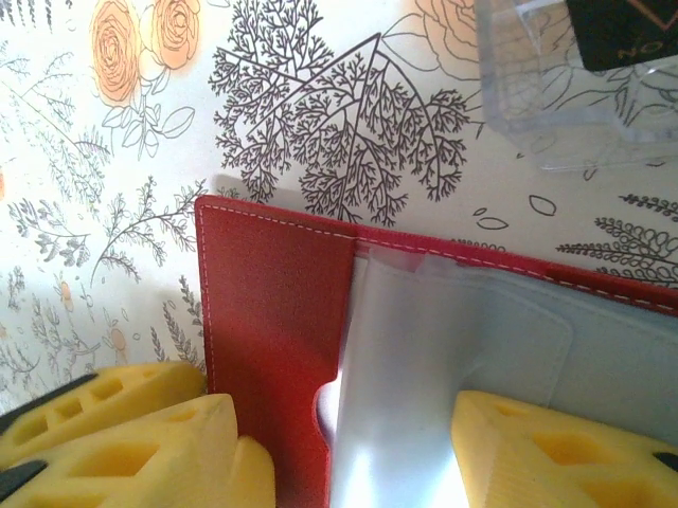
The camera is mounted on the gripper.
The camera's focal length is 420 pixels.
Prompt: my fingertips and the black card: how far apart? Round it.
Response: approx. 3 inches

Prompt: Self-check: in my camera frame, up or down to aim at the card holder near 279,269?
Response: up

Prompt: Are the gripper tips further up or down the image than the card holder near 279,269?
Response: down

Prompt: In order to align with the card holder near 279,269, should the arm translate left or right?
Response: left

